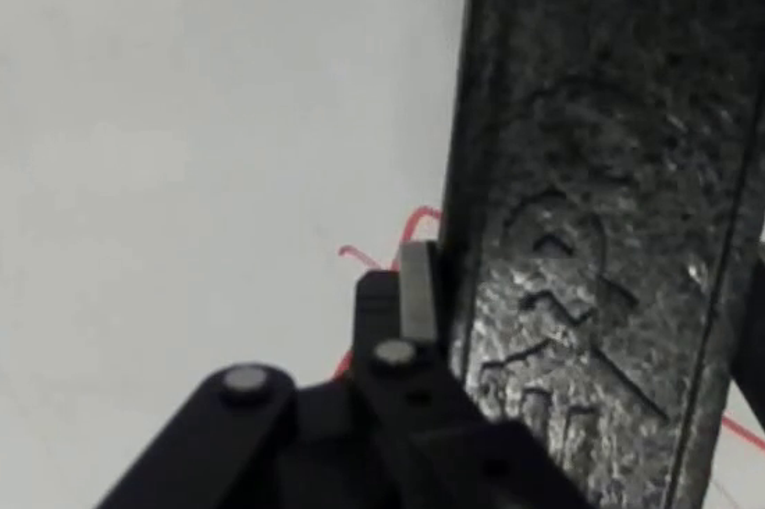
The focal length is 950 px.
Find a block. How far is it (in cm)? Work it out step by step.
Pixel: (626, 196)
Endpoints: (446, 183), (762, 222)
Span in pixels = √((762 - 446)² + (222 - 183)²) = 318 px
Actual span ≈ 5.0 cm
Distance = focal length × actual span / span in pixels = 950 × 5.0 / 318 = 14.9 cm
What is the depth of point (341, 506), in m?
0.121
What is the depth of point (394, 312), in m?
0.143
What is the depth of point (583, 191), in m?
0.152
